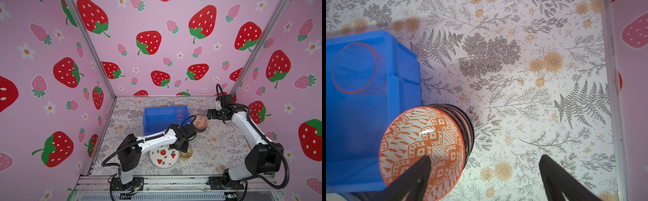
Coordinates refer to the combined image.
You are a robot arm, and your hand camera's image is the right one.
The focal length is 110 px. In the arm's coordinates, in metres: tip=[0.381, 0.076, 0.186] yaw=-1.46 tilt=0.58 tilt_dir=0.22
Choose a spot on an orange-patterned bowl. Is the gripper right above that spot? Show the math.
Orange-patterned bowl: at (423, 144)
Where the gripper would land: (488, 129)
Offset right in the picture ≈ -0.112 m
Offset up in the picture ≈ -0.014 m
Picture right, in the arm's axes = (cos(yaw), sin(yaw)) = (cos(-1.46), sin(-1.46)) = (0.111, -0.994)
Picture up, in the arm's axes = (-sin(yaw), cos(yaw)) = (0.994, 0.111)
Move = offset right × picture right + offset up × picture up = -0.112 × (0.111, -0.994) + (-0.014) × (0.994, 0.111) = (-0.026, 0.110) m
Goal = tip + move = (0.381, 0.076) + (-0.026, 0.110) = (0.355, 0.186) m
Length of the move = √((-0.026)² + 0.110²) = 0.113 m
Lined up (within 0.02 m)? 0.113 ≥ 0.02, so no
